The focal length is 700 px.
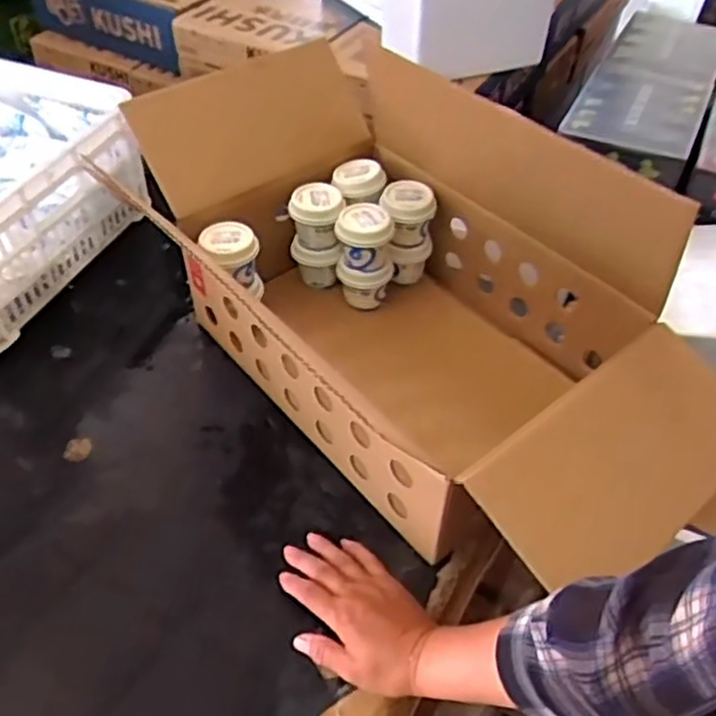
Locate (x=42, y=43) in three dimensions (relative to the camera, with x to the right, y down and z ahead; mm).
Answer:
(-614, -613, 1349)

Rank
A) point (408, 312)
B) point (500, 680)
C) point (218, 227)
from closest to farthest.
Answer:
point (500, 680)
point (218, 227)
point (408, 312)

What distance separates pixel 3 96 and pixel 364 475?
0.78 metres

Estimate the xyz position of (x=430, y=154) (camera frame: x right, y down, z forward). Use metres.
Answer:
(0.086, -0.241, 0.825)

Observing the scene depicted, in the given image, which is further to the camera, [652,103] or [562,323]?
[652,103]

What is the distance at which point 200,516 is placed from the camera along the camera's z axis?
2.373ft

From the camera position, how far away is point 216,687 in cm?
62.6

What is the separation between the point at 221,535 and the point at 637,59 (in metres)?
1.02

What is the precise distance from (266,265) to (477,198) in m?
0.29

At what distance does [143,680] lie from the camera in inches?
24.57

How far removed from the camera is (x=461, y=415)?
0.79m

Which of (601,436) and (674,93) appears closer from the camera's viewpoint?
(601,436)

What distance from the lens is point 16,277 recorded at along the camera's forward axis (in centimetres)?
87.0

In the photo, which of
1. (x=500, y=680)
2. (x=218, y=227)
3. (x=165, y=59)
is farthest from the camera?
(x=165, y=59)

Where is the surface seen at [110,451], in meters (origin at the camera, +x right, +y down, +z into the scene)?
(-0.273, 0.103, 0.772)

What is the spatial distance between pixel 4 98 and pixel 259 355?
23.12 inches

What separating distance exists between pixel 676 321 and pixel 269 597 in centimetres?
54.2

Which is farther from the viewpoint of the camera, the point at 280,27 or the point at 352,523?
the point at 280,27

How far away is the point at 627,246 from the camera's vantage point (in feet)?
2.26

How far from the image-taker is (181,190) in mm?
967

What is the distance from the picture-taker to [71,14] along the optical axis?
1305 millimetres

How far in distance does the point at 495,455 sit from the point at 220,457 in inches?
12.42

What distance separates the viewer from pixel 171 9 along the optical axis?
118.4 cm
